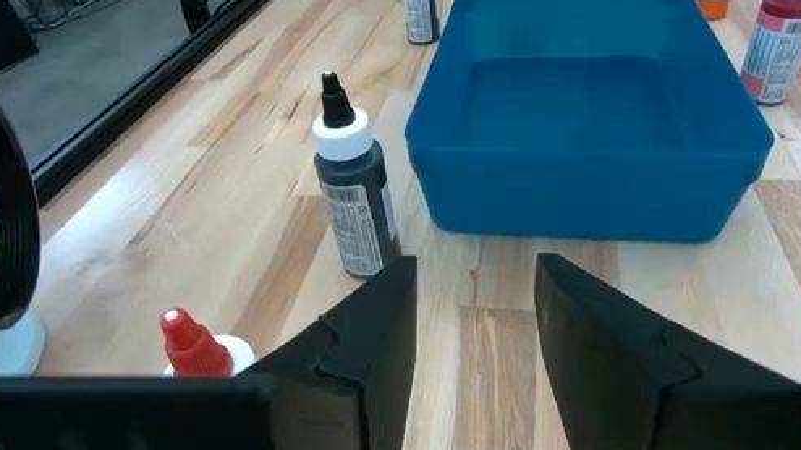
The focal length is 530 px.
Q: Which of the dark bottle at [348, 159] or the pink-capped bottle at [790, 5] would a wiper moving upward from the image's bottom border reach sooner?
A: the dark bottle
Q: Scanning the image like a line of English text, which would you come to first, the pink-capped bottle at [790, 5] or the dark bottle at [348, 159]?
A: the dark bottle
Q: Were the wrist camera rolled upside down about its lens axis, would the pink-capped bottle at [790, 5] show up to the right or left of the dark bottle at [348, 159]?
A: left
